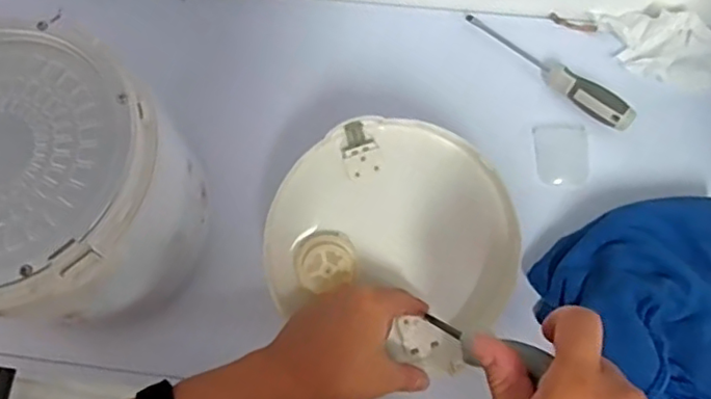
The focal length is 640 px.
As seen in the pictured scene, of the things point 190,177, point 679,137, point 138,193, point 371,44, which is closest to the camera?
point 138,193

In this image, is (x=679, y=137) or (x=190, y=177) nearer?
(x=190, y=177)

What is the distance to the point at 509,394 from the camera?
33.2 centimetres

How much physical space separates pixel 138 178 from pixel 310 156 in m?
0.15

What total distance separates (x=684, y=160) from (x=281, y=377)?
41.7 cm

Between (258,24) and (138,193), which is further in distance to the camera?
(258,24)

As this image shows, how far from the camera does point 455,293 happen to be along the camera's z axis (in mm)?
552

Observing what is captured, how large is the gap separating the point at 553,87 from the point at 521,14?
0.10 metres

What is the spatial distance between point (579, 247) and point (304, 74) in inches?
12.26

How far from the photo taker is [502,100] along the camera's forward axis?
24.55 inches

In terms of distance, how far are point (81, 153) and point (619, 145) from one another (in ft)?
1.51

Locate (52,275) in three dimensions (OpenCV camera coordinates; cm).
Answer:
(-18.7, 4.7, 39.6)

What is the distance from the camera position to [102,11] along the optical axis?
0.68 meters

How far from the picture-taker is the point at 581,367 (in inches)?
12.02

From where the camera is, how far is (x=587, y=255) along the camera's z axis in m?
0.53

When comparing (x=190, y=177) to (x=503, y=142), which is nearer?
(x=190, y=177)

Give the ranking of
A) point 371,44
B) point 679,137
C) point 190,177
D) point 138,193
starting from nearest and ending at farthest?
point 138,193
point 190,177
point 679,137
point 371,44

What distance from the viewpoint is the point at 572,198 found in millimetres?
595

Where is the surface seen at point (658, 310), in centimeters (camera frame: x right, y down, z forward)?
(24.2, 8.8, 51.3)

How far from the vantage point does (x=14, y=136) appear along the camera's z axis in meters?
0.42

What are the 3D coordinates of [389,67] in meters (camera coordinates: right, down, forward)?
(0.034, -0.133, 0.642)

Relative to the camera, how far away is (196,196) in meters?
0.53

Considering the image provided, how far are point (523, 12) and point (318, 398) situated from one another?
1.462 feet
